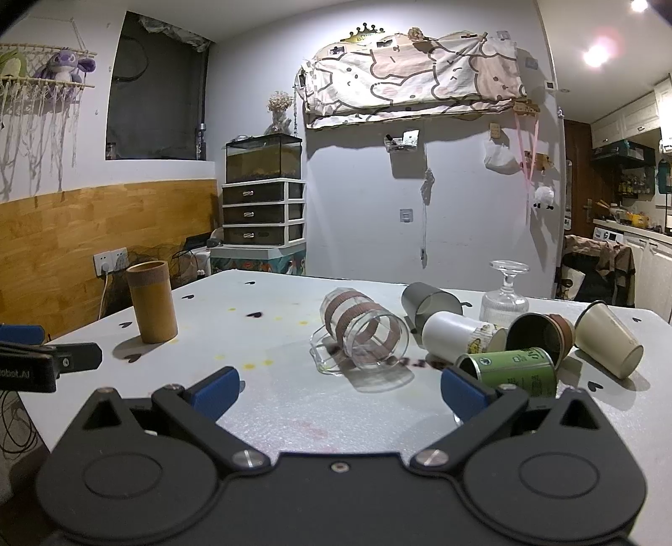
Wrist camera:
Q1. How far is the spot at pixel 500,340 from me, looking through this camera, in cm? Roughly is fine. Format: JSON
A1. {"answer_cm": 33}

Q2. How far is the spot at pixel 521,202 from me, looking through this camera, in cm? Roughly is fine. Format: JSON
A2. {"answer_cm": 105}

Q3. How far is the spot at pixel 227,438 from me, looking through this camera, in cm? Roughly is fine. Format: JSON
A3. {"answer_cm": 6}

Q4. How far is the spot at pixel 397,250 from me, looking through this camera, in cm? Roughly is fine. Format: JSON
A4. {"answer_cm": 130}

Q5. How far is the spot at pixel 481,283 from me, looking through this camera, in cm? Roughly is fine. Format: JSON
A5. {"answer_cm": 119}

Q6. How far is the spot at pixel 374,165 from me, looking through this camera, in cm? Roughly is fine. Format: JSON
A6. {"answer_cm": 123}

